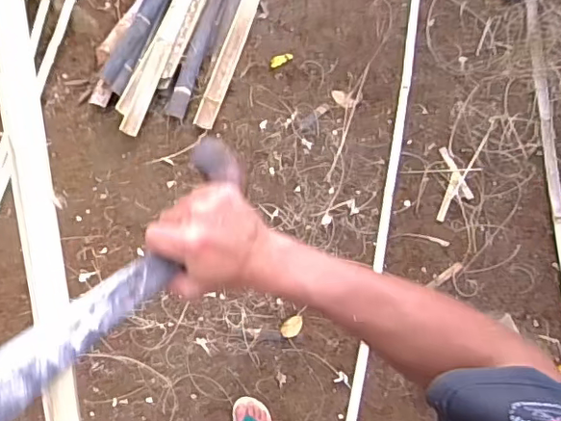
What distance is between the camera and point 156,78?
187.3cm

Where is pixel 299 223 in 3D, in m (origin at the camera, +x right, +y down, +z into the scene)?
(0.053, 0.049, 1.722)

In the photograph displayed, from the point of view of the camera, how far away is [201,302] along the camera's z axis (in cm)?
157.7

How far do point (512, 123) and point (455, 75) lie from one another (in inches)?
10.59

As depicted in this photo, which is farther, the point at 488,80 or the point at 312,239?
the point at 488,80

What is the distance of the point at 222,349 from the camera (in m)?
1.52

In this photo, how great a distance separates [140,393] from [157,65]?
1103 millimetres

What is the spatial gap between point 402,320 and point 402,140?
1.51 metres

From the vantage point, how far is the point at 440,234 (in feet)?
5.79

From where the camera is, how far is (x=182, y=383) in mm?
1466

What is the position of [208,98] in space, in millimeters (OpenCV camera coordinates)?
(-258, -372, 1880)

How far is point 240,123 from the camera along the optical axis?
1.87 meters

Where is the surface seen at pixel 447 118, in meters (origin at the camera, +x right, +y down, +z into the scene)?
(0.571, -0.306, 1.971)

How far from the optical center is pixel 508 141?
6.341ft

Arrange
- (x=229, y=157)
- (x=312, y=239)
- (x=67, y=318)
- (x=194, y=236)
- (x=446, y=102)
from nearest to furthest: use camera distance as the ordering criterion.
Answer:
(x=67, y=318)
(x=194, y=236)
(x=229, y=157)
(x=312, y=239)
(x=446, y=102)

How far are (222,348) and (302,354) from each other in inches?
9.23

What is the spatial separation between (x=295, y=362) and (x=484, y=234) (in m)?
0.73

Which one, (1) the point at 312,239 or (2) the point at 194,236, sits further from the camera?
(1) the point at 312,239

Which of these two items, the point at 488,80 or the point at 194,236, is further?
the point at 488,80

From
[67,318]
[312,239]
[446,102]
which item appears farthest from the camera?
[446,102]

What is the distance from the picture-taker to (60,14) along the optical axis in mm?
1996

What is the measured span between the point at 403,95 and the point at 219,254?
5.452ft

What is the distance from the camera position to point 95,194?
1.71 m
